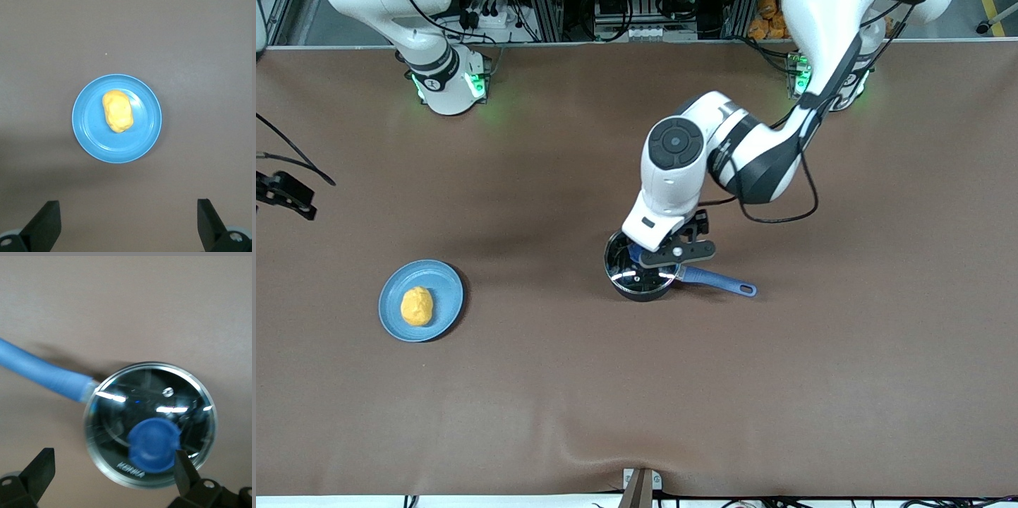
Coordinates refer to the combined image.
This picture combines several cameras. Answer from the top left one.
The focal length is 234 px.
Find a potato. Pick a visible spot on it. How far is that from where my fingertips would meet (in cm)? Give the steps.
Where the fingertips would meet: pixel (128, 204), depth ≈ 16.4 cm
Potato: pixel (118, 110), depth ≈ 48.2 cm
Forward = object depth − fingertip depth = 48.2 − 16.4 = 31.8 cm
Right of the fingertips ≈ -4.2 cm
Down from the fingertips ≈ -7.7 cm
Distance = √(forward² + right² + down²) = √(31.8² + (-4.2)² + (-7.7)²) = 33.0 cm
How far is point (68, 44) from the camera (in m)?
0.525
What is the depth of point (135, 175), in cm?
54.7
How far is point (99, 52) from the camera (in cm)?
52.8
